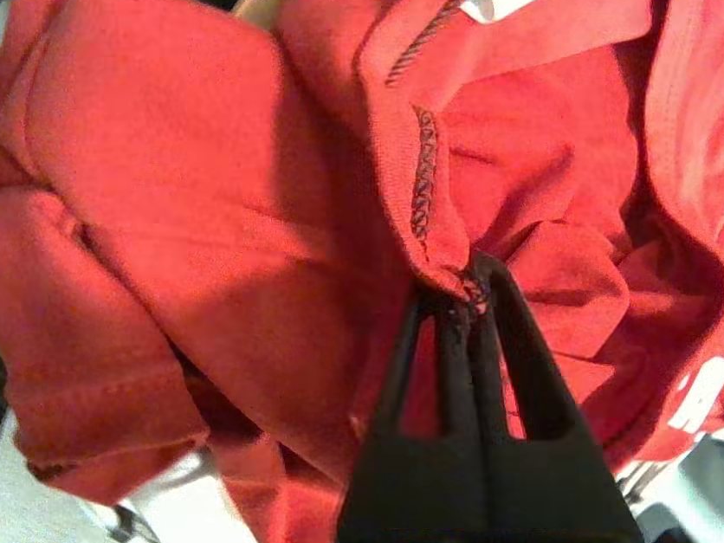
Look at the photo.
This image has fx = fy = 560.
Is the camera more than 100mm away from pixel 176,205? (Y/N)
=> Y
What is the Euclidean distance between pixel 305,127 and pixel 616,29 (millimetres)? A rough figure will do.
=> 111
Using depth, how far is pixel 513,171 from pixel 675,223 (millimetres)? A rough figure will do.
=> 58
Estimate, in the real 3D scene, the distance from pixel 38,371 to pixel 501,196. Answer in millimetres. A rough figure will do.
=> 134
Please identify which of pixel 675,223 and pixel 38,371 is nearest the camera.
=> pixel 38,371
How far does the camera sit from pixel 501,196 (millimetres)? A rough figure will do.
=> 178
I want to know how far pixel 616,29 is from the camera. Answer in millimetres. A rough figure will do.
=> 181
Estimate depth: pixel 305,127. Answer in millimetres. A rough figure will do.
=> 145
